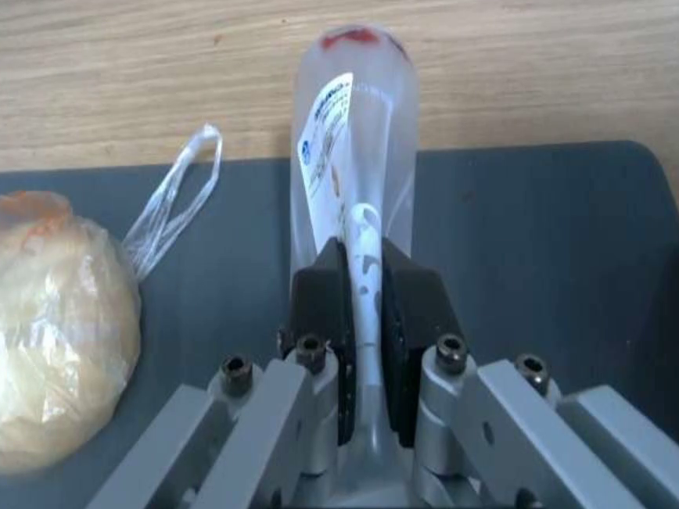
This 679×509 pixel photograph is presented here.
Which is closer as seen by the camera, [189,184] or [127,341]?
[127,341]

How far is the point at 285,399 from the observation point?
7.4 cm

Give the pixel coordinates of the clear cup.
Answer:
(358,145)

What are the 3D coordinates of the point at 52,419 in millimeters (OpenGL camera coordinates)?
(-103, -45, -133)

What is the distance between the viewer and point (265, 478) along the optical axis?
0.062 meters

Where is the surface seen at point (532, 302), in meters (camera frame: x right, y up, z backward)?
(0.084, -0.015, -0.167)

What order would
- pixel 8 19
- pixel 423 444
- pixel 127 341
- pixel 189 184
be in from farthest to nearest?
pixel 8 19, pixel 189 184, pixel 127 341, pixel 423 444

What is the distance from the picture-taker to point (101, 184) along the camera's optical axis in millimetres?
196

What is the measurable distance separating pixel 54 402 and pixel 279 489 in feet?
0.374

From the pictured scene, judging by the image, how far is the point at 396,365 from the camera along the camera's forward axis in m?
0.097

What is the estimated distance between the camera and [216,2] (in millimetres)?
240

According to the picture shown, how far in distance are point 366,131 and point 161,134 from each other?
134 millimetres

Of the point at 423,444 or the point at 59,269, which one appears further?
the point at 59,269

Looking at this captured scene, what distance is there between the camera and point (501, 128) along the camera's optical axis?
0.198 metres

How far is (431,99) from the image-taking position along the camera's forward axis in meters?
0.206

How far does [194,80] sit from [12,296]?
0.420ft

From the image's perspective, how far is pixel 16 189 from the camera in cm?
19.8

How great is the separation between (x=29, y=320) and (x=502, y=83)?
0.232 metres
